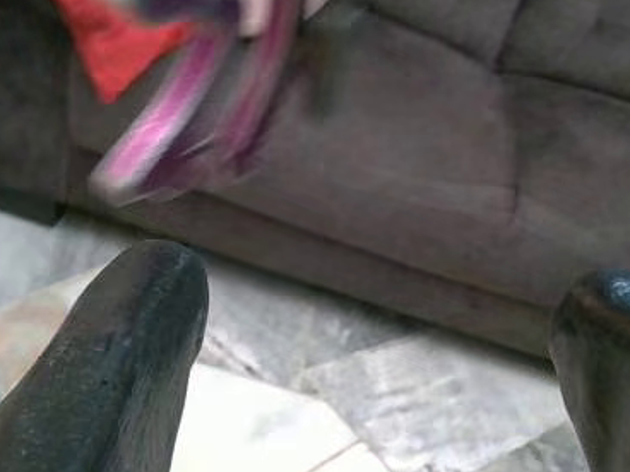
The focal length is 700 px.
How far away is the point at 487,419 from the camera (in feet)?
3.914

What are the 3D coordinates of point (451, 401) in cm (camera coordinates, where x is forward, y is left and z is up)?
(120.2, -23.9, -29.3)

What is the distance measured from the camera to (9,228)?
1.233 m

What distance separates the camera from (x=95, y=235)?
1278 mm

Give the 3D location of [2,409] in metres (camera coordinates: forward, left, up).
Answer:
(0.063, 0.029, -0.016)

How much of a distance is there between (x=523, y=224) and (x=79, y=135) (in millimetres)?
705

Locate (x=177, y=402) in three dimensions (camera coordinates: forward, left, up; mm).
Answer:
(90, 18, -22)

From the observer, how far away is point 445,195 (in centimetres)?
105.8

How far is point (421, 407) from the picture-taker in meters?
1.174

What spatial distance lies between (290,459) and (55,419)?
102.0 centimetres

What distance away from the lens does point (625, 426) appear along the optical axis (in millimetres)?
81

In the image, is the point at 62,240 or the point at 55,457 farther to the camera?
the point at 62,240

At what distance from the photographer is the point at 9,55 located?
1056mm

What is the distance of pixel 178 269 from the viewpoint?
95 mm

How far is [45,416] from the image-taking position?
6.0cm

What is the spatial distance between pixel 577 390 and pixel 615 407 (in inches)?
0.47

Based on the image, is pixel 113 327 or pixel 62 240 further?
pixel 62 240

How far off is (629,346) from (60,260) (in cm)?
122.3

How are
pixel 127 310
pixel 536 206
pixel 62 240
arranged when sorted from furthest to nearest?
pixel 62 240
pixel 536 206
pixel 127 310

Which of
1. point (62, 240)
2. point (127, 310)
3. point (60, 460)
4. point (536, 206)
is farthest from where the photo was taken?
point (62, 240)

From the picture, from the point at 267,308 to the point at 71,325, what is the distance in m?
1.186
